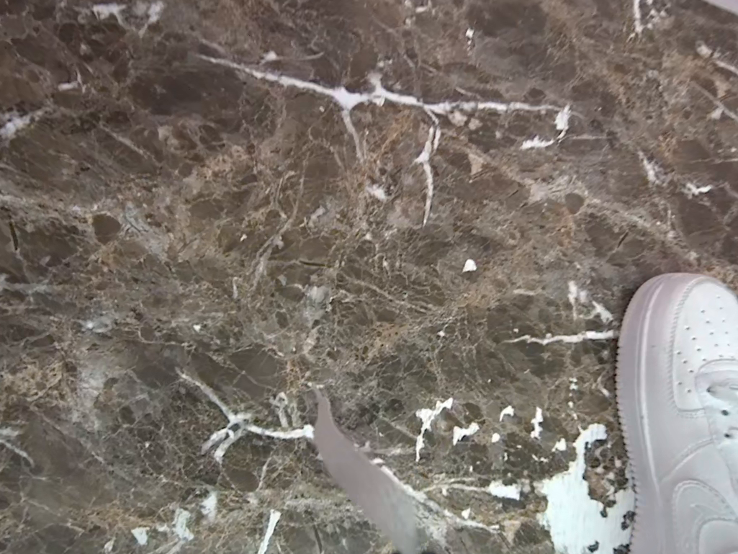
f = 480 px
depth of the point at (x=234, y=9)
35.8 centimeters
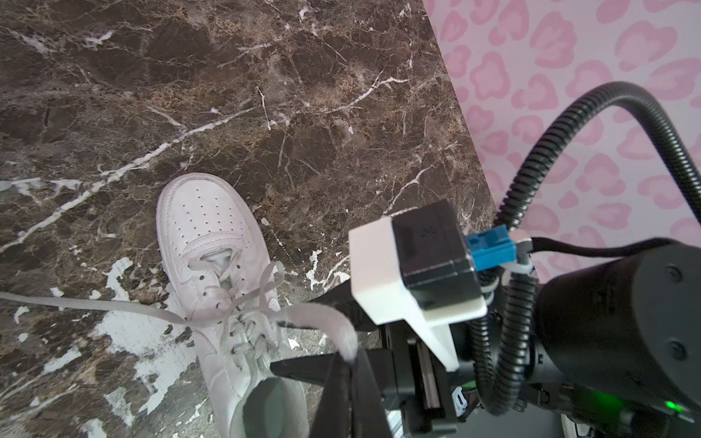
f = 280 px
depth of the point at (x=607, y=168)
50.4 centimeters
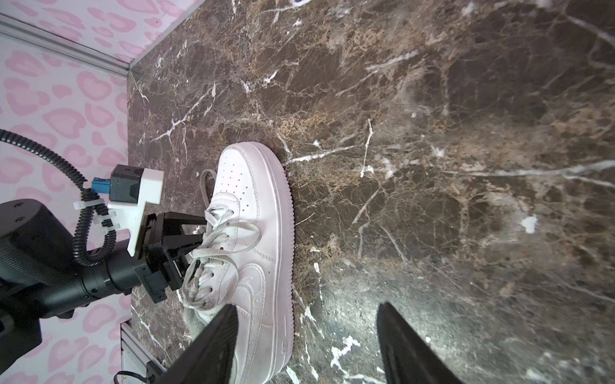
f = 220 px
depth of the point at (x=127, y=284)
25.7 centimeters
